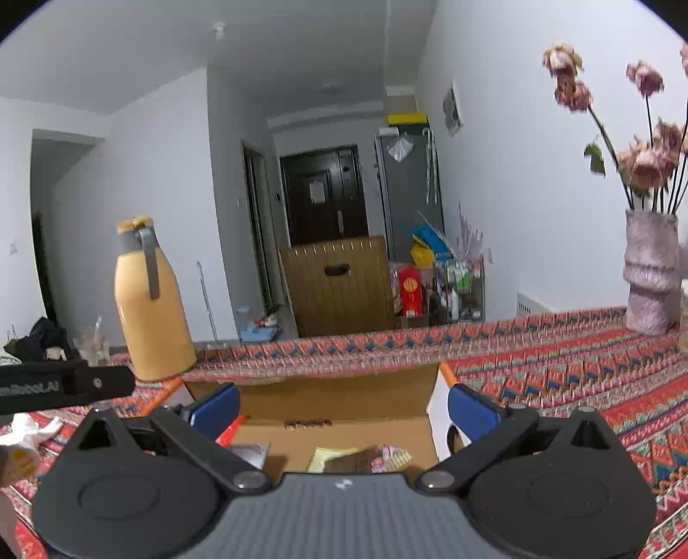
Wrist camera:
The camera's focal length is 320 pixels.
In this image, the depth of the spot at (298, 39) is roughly 2.01 metres.
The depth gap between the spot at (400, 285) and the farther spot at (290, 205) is 2.74 metres.
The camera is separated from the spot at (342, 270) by 1.17 metres.
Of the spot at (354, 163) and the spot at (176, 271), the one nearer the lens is the spot at (176, 271).
